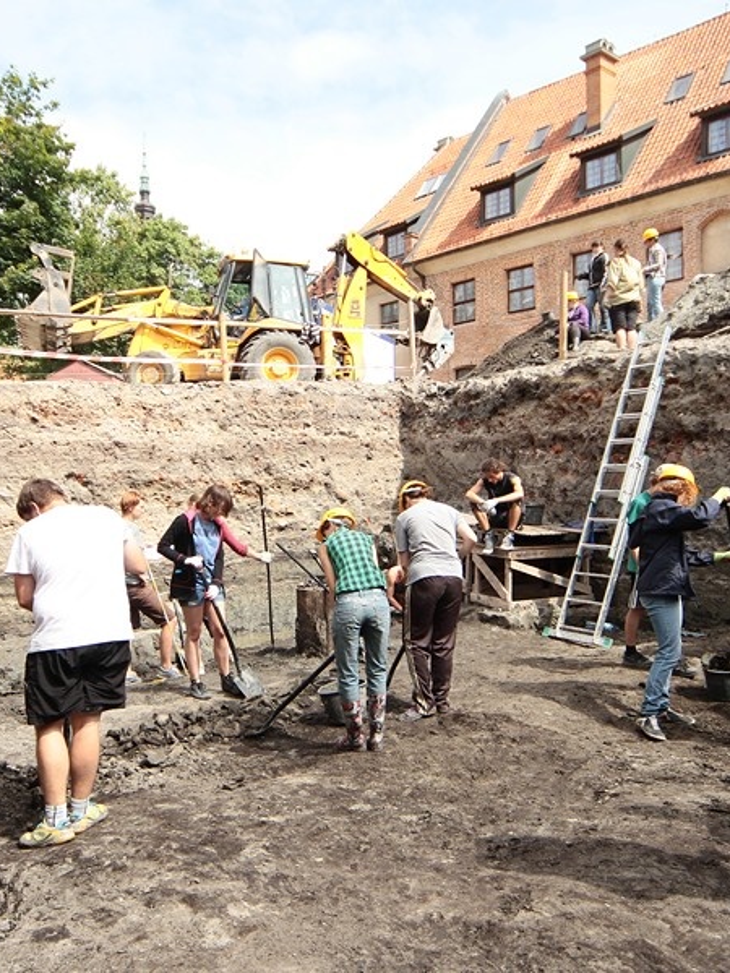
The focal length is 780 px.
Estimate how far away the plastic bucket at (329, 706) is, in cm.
585.5
